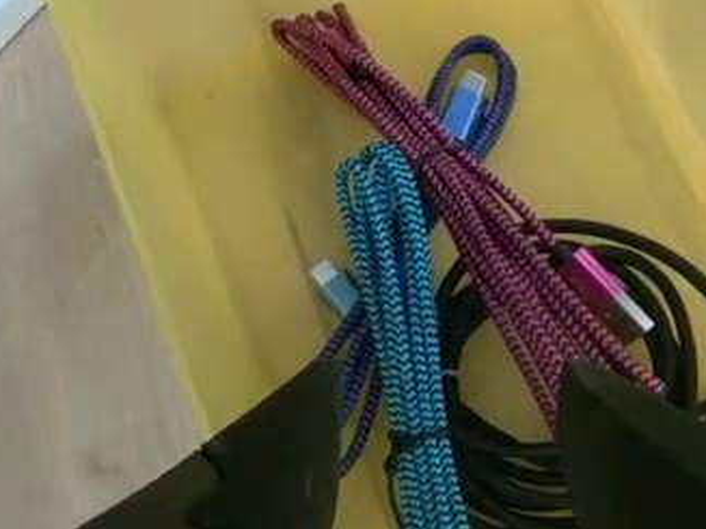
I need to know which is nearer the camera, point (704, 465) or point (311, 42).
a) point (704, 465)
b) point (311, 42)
a)
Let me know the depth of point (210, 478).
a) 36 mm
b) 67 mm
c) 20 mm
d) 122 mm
b)
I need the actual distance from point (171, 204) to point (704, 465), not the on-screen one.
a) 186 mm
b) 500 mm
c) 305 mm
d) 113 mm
a)
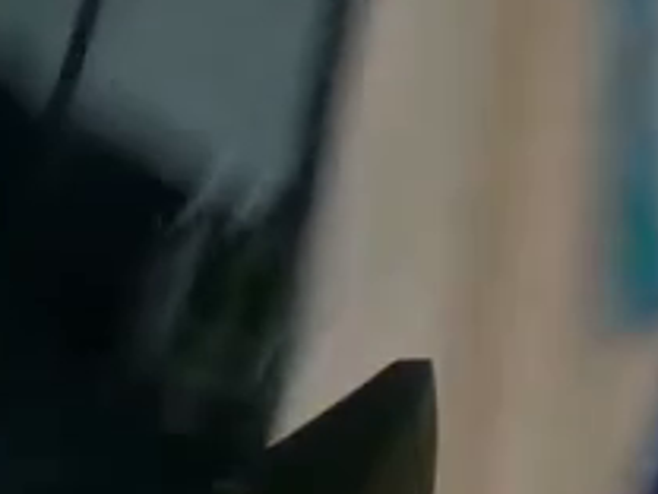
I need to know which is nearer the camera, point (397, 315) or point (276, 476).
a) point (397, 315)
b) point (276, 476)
b)
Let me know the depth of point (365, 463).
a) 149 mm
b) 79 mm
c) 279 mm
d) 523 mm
b)
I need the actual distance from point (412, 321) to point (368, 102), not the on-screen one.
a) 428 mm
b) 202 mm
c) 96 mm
c)
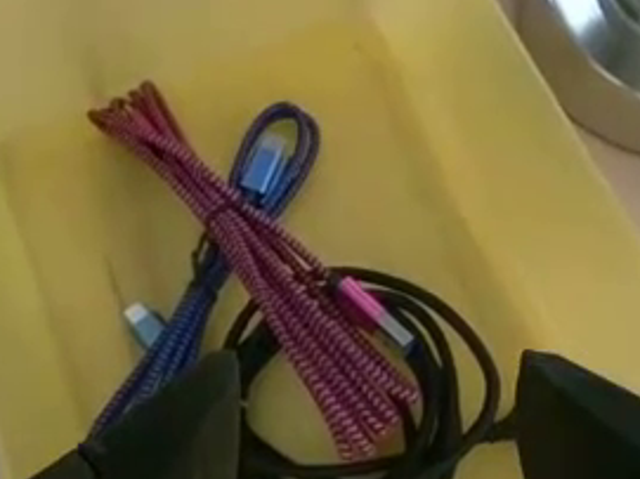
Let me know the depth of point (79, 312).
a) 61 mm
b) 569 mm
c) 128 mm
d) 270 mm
d)
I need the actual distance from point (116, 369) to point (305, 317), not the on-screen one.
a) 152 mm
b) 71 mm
b)
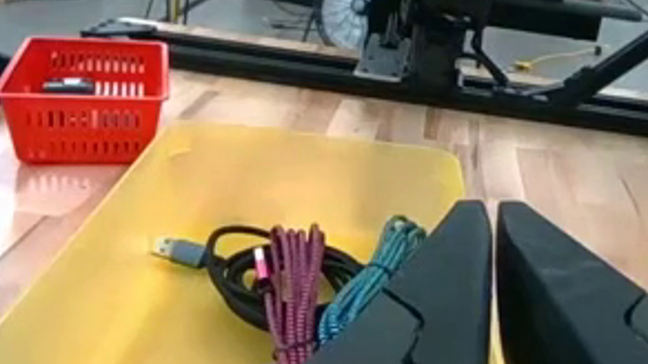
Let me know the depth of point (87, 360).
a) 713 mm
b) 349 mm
b)
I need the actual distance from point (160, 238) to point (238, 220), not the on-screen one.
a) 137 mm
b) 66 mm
b)
